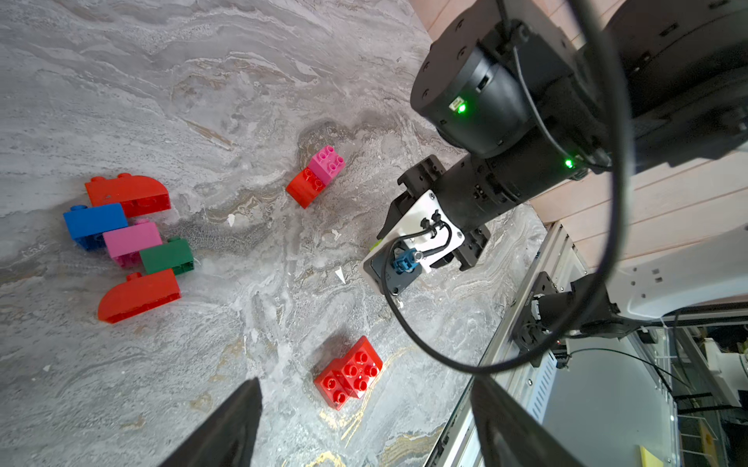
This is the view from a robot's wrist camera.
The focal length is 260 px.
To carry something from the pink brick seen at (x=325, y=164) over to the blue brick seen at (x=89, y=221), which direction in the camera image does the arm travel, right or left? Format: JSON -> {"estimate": "left"}
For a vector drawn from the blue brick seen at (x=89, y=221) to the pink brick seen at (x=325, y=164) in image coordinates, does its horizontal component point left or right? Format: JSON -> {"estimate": "right"}
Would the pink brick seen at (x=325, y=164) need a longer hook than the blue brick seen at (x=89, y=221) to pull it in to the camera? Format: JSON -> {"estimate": "yes"}
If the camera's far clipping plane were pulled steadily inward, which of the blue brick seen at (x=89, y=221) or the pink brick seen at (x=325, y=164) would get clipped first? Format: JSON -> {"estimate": "the pink brick"}
